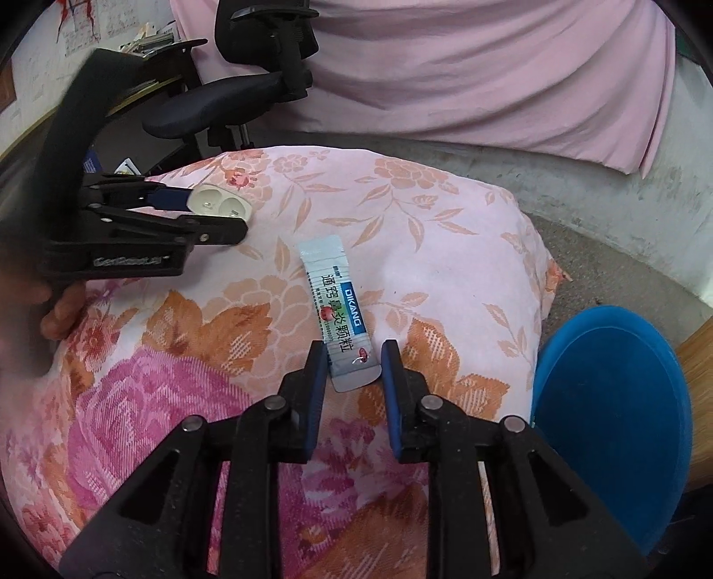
Is the point at (x=159, y=419) or the point at (x=579, y=224) the nearer one? The point at (x=159, y=419).
Where along the depth axis is the point at (x=214, y=138), counting from the camera? 680 mm.
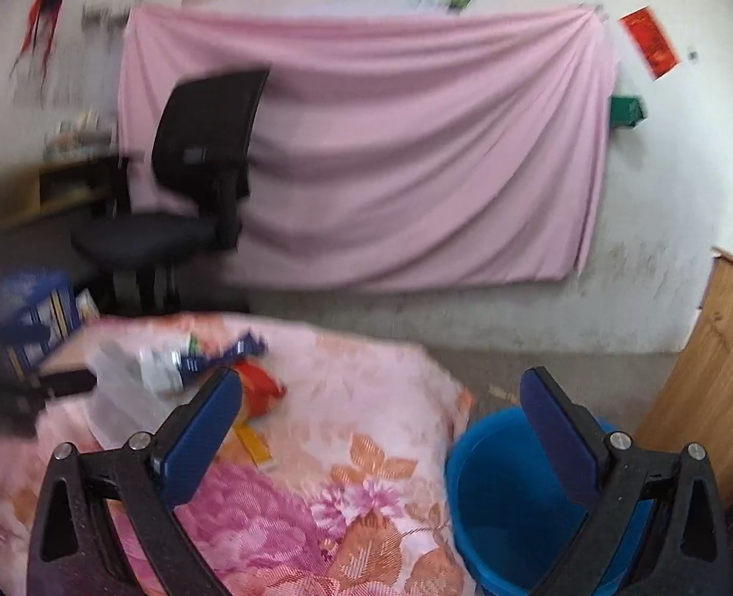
Is the point at (x=379, y=397) or the point at (x=604, y=218) the nearer one? The point at (x=379, y=397).
Where along the depth axis is the point at (x=364, y=418), counting from the camera? 277 mm.
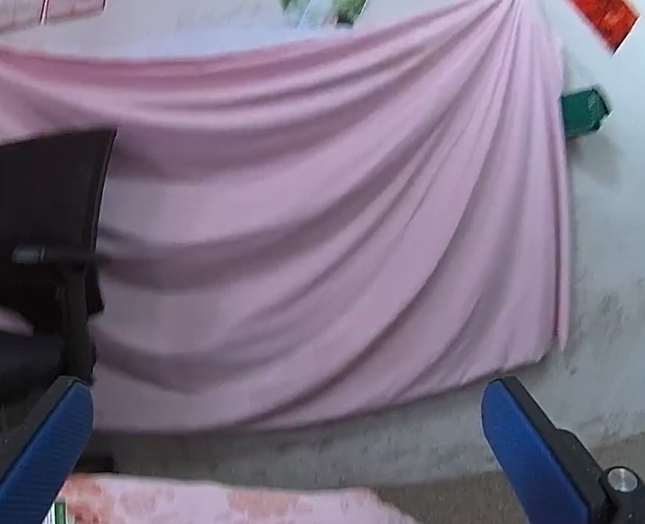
Where along the depth axis is the point at (x=164, y=315), counting from the camera? 1043 mm.
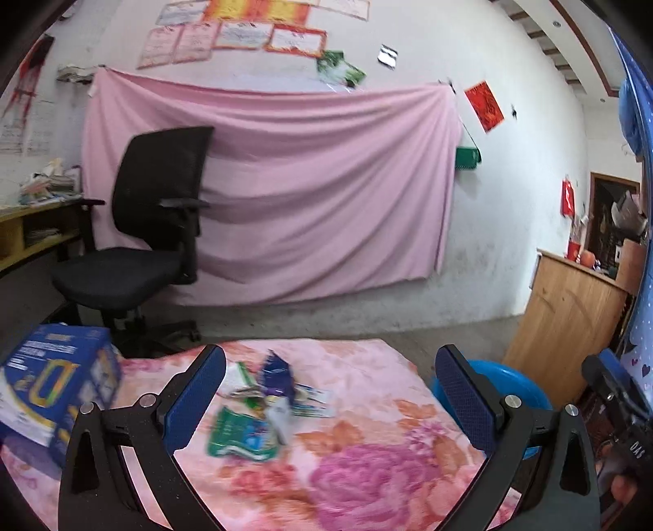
Where along the depth axis is the point at (x=318, y=250), counting from the camera? 1120 mm.
